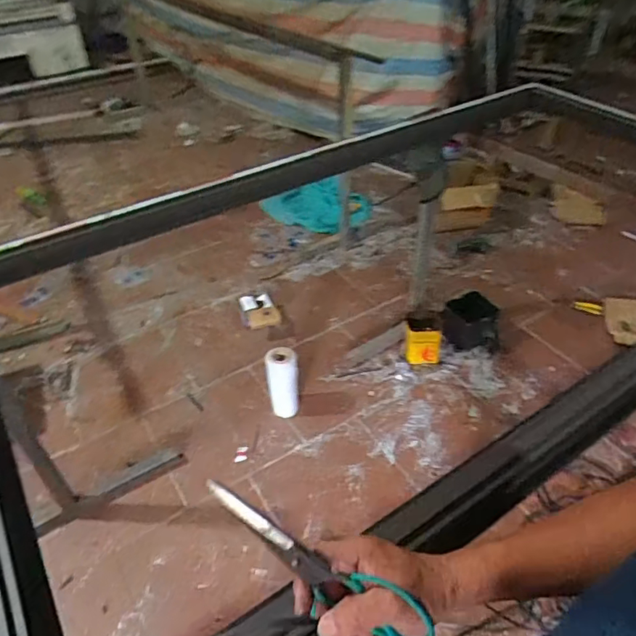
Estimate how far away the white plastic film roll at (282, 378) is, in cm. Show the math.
Edge pixels: (279, 347), (286, 418)
True size ≈ 23.0 cm
Size in the image = √((286 - 279)² + (418 - 347)²) = 71 px
Focal length ≈ 520 px
Depth = focal length · true size / size in the image = 520 · 23.0 / 71 = 168.5 cm
